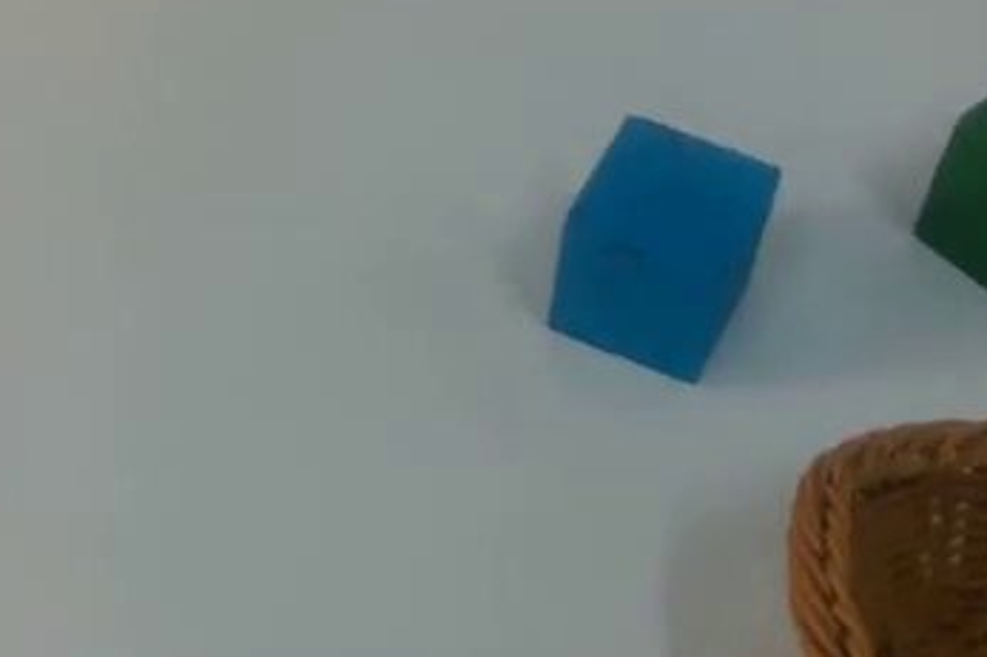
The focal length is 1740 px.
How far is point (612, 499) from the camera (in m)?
0.502
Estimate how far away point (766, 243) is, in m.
0.561
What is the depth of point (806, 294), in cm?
54.9
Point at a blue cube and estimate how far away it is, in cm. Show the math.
Location: (669, 214)
Edge pixels: (619, 352), (698, 139)
Size in pixels = √((698 − 619)² + (352 − 139)²) = 227 px
Real size ≈ 6.6 cm
Depth = focal length × real size ÷ size in pixels = 1740 × 6.6 ÷ 227 = 50.6 cm
